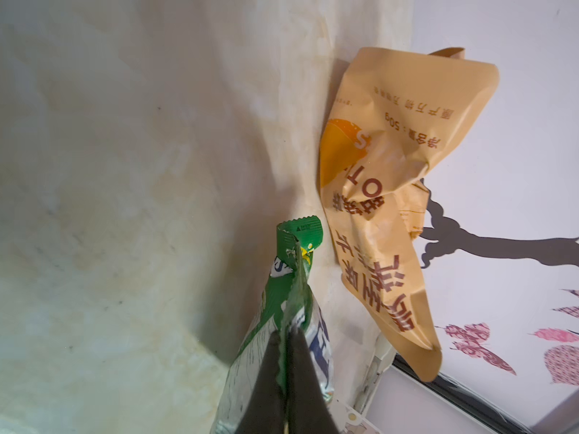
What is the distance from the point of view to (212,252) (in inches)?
5.82

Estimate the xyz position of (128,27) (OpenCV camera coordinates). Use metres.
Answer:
(-0.061, -0.067, 0.088)

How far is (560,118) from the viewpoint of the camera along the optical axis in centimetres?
31.5

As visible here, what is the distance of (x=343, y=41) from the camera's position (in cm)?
19.8

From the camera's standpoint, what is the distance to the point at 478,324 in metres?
0.63

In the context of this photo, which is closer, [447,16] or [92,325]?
[92,325]

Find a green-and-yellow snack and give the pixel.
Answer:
[282,293]

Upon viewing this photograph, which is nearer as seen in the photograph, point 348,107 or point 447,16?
point 348,107

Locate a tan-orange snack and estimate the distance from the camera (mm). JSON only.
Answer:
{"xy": [384, 210], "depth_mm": 169}

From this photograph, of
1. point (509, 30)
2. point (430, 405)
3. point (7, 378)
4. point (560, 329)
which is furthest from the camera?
point (430, 405)

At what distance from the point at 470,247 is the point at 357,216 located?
0.47m

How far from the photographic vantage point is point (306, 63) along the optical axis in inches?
6.68

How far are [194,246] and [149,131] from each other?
6.1cm

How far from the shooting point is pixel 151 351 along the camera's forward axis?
0.13 m

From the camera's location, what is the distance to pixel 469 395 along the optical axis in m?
0.82

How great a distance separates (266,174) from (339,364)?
0.38 m

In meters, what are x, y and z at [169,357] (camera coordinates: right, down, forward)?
(-0.071, 0.077, 0.143)

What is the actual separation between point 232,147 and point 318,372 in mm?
112

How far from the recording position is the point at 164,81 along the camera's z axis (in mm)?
102
